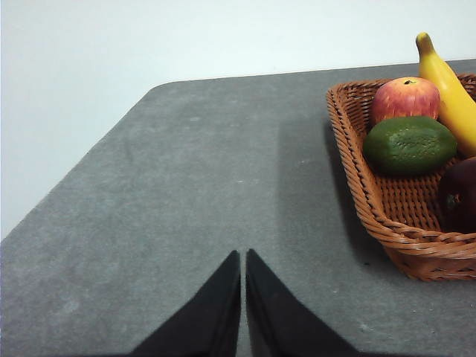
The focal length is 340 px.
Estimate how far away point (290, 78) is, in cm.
74.0
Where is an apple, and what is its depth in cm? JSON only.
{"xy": [405, 98], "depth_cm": 36.9}
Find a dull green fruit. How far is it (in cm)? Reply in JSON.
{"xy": [409, 145], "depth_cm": 32.8}
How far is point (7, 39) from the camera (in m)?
0.738
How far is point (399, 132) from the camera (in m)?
0.334
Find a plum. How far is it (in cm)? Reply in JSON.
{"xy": [460, 195], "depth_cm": 26.8}
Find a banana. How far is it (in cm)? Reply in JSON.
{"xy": [446, 89], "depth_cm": 36.9}
